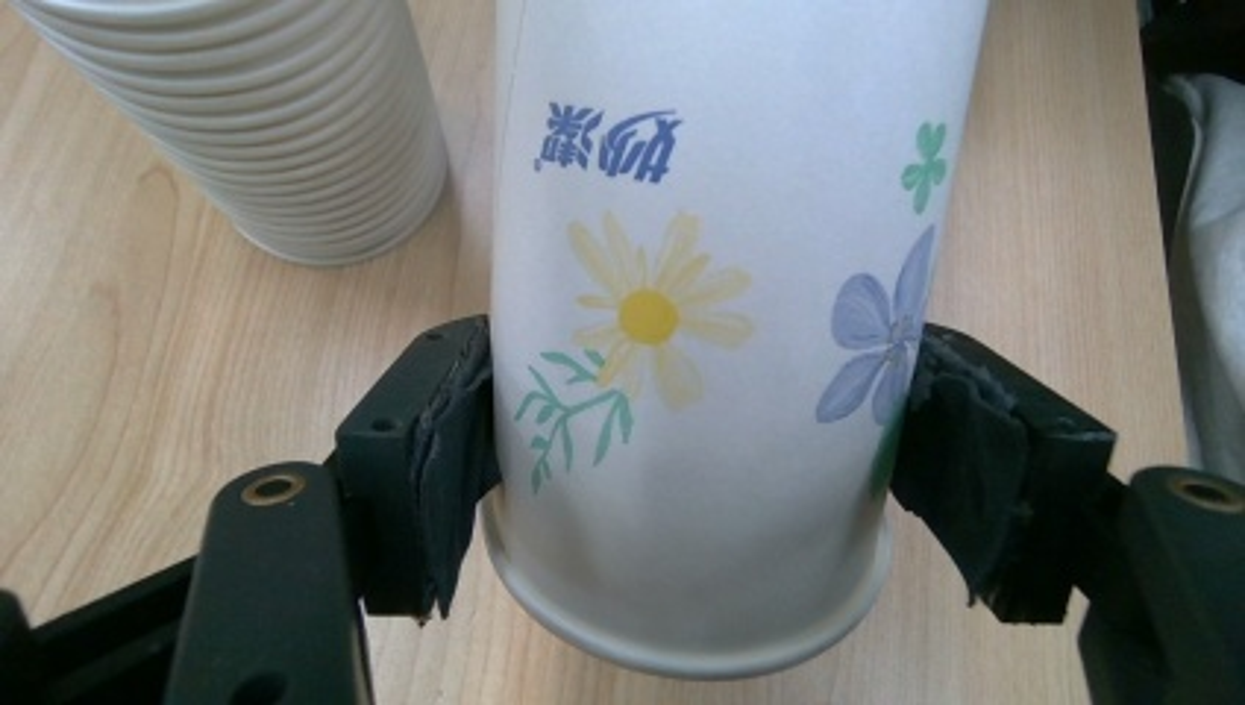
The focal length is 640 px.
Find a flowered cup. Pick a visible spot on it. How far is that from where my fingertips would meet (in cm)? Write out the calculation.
Where the fingertips would meet: pixel (676, 395), depth ≈ 11.4 cm
Flowered cup: pixel (729, 142), depth ≈ 6.2 cm
Ahead = object depth − fingertip depth = 6.2 − 11.4 = -5.2 cm
Right of the fingertips ≈ 0.1 cm
Down from the fingertips ≈ -2.8 cm
Straight-line distance = √(ahead² + right² + down²) = √((-5.2)² + 0.1² + (-2.8)²) = 5.9 cm
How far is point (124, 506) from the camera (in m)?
0.175
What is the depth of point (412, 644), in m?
0.172
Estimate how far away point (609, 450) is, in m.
0.077
